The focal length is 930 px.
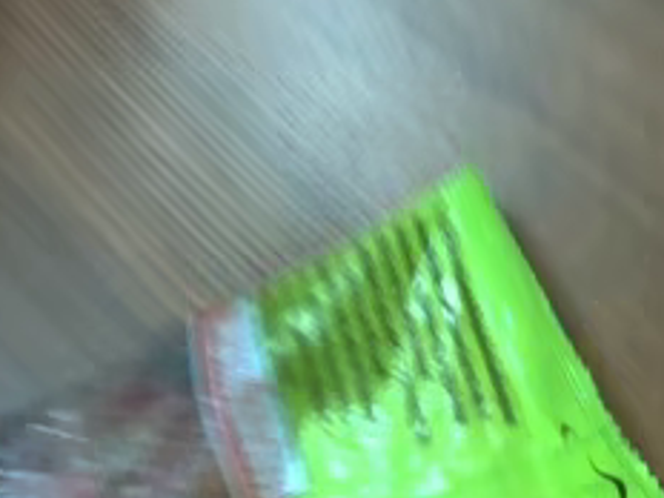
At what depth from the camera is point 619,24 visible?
22.8 cm

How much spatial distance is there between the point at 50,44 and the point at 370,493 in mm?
157

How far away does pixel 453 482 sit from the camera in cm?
20.5

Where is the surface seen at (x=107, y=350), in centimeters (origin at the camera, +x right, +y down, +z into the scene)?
(-5.6, 2.6, 24.8)

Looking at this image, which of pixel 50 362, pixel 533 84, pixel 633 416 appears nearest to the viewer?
pixel 633 416

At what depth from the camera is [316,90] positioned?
0.813ft

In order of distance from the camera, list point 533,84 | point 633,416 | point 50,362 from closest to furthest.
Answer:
point 633,416
point 533,84
point 50,362

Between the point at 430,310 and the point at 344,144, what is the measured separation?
5.4cm

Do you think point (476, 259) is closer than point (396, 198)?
Yes

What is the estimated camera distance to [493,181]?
22.8 centimetres

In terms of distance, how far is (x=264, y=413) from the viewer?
0.755 feet

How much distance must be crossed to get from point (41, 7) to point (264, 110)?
0.258ft

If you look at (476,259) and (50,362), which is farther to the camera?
(50,362)

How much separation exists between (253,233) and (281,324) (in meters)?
0.028

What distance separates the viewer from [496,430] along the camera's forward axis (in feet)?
0.668

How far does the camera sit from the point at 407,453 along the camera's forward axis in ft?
0.687

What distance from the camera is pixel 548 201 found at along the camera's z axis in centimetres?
22.4

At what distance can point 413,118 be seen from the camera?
0.238 m

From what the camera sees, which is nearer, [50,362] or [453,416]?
[453,416]

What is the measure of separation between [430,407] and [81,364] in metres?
0.095

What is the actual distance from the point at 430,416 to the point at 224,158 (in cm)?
9.0

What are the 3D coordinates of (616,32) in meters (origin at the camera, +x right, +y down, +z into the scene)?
(0.073, -0.055, 0.228)

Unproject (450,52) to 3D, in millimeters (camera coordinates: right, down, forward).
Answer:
(31, -51, 240)
